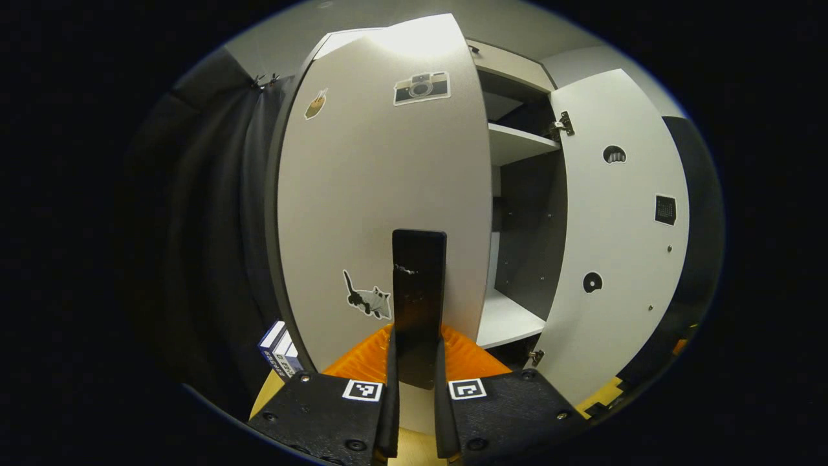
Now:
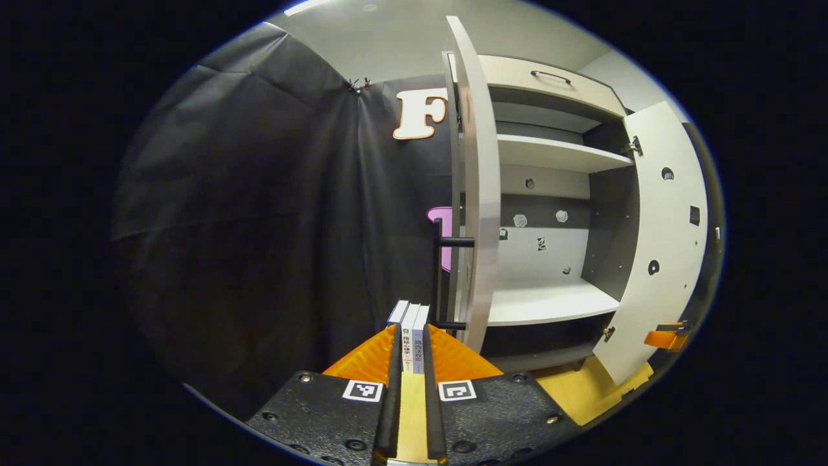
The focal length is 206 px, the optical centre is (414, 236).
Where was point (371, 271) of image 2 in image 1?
[256, 287]
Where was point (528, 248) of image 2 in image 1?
hidden
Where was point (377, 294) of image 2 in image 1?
[267, 311]
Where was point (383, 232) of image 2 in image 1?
[262, 242]
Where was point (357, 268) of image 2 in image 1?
[242, 284]
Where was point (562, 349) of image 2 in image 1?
hidden
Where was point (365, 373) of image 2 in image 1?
on the gripper
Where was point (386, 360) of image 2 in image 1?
on the gripper
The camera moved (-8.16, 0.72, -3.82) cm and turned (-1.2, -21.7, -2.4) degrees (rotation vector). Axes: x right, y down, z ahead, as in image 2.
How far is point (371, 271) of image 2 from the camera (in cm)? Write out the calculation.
Same point in image 1: (256, 287)
Lens distortion: too large to triangulate
Estimated depth ≈ 43.6 cm
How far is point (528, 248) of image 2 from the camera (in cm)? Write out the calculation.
Same point in image 1: hidden, so can't triangulate
Estimated depth ≈ 29.6 cm
